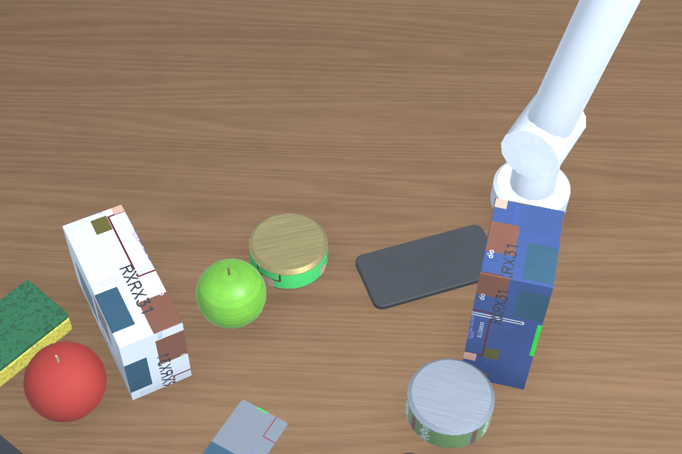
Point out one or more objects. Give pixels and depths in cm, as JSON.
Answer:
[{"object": "box", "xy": [513, 290], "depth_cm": 96.5}]

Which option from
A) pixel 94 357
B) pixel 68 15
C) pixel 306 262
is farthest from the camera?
pixel 68 15

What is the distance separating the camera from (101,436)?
3.427ft

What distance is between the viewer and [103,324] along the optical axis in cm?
106.2

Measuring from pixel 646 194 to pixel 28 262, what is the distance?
2.318 ft

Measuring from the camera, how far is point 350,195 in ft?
4.085

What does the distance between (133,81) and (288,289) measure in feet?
1.262

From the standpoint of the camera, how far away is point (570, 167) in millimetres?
1278

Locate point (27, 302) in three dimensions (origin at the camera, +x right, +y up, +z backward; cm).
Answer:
(-32.3, -7.8, -110.8)

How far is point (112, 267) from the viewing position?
105.4 centimetres

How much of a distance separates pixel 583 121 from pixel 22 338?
24.62 inches

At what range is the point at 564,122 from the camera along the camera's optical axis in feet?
3.599

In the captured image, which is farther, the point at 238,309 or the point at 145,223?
the point at 145,223

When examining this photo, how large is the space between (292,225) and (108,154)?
262 mm

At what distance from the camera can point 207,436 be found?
3.433 ft

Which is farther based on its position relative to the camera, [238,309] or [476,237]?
[476,237]

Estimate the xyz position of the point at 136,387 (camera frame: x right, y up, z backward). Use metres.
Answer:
(-0.201, -0.158, -1.056)

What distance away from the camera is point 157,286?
3.410ft
